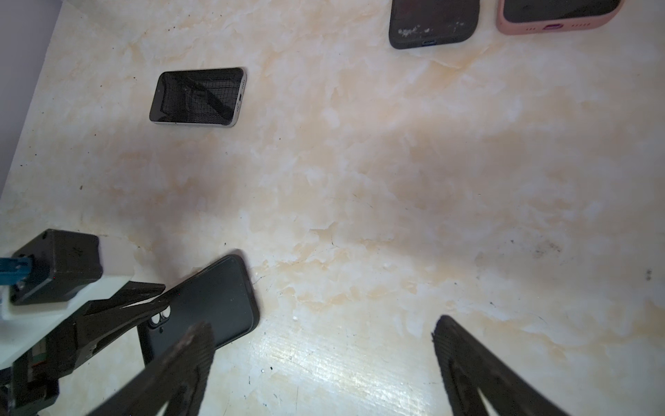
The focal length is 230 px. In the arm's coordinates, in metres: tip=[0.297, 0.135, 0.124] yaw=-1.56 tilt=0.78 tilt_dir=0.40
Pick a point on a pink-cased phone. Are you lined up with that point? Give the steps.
Pink-cased phone: at (590, 22)
Going straight down, the gripper lands at: (367, 293)
Gap right in the picture ≈ 0.176 m
Gap up in the picture ≈ 0.183 m
Picture right, in the arm's axes = (cos(yaw), sin(yaw)) = (cos(-1.56), sin(-1.56)) = (0.011, -1.000)
Picture up, in the arm's axes = (-sin(yaw), cos(yaw)) = (1.000, 0.011)
Move = gap right × picture right + gap up × picture up = 0.176 × (0.011, -1.000) + 0.183 × (1.000, 0.011) = (0.185, -0.174) m
Target = tip + move = (0.297, 0.135) + (0.185, -0.174) = (0.482, -0.039) m
Distance to move = √(0.185² + (-0.174)²) = 0.254 m
Lined up (within 0.02 m)? 0.254 ≥ 0.02, so no
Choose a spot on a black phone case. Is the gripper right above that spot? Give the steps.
Black phone case: at (451, 16)
Going straight down, the gripper lands at: (367, 293)
Gap right in the picture ≈ 0.089 m
Gap up in the picture ≈ 0.219 m
Picture right, in the arm's axes = (cos(yaw), sin(yaw)) = (cos(-1.56), sin(-1.56)) = (0.011, -1.000)
Picture up, in the arm's axes = (-sin(yaw), cos(yaw)) = (1.000, 0.011)
Move = gap right × picture right + gap up × picture up = 0.089 × (0.011, -1.000) + 0.219 × (1.000, 0.011) = (0.220, -0.087) m
Target = tip + move = (0.297, 0.135) + (0.220, -0.087) = (0.517, 0.048) m
Distance to move = √(0.220² + (-0.087)²) = 0.237 m
Lined up (within 0.02 m)? 0.237 ≥ 0.02, so no
